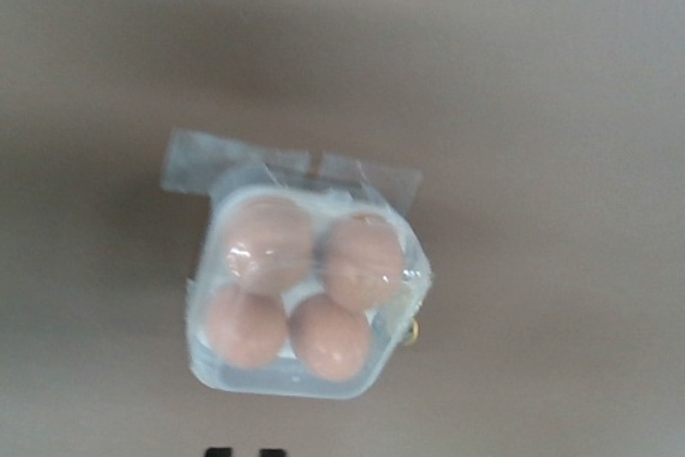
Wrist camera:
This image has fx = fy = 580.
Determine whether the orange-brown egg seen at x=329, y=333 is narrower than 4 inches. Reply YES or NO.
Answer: YES
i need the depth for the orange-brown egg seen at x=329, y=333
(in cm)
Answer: Roughly 27.1 centimetres from the viewpoint.
